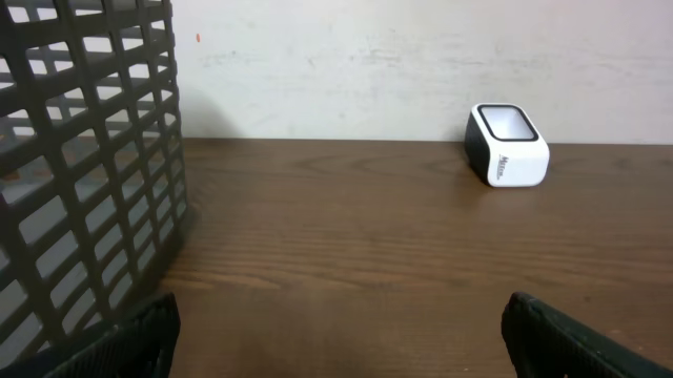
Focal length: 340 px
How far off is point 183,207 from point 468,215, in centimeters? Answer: 33.2
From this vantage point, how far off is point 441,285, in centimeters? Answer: 33.0
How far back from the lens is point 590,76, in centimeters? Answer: 57.3
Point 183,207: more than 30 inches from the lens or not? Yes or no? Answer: no
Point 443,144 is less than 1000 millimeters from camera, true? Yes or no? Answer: yes
